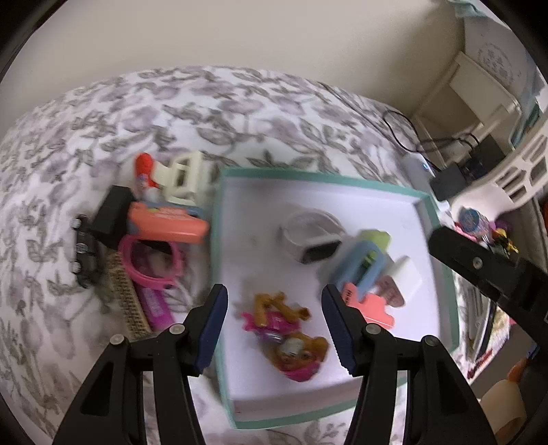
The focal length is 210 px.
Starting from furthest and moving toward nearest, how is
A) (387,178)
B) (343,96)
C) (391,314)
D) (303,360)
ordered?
(343,96), (387,178), (391,314), (303,360)

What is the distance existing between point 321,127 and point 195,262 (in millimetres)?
258

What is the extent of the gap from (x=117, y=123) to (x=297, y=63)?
1.228 ft

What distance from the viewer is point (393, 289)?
0.186 metres

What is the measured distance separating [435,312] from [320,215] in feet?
0.715

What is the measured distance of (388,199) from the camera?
0.843ft

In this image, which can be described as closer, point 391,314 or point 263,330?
point 263,330

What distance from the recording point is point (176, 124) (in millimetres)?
235

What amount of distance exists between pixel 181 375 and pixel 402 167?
393 millimetres

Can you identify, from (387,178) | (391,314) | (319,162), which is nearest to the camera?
(391,314)

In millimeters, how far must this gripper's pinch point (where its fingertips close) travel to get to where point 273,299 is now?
31

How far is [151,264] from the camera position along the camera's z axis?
0.171 metres

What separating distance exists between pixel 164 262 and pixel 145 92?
0.318 m

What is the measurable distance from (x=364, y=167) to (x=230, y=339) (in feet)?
0.894

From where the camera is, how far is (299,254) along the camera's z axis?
18.1 centimetres

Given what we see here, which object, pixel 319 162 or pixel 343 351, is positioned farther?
pixel 319 162

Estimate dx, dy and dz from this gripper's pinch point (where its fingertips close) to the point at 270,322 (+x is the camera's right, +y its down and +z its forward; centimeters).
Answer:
(-0.2, 3.2, 2.0)

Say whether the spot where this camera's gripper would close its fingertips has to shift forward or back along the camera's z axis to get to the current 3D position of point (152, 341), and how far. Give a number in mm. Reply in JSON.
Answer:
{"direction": "back", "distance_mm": 62}

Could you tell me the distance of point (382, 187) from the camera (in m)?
0.236

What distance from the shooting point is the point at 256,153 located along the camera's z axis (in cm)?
23.9

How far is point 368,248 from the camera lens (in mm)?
200

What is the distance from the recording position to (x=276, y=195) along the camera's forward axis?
22.2 centimetres

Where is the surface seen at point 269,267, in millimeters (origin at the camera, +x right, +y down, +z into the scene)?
(-3, 30, 192)

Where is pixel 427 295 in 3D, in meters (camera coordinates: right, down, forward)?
(0.208, 0.082, 0.217)

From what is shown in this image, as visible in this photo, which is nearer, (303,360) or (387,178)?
(303,360)

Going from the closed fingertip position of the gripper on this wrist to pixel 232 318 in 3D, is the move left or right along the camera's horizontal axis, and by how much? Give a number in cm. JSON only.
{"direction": "left", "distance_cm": 3.5}

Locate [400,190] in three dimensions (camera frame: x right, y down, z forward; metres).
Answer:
(0.172, -0.060, 0.240)
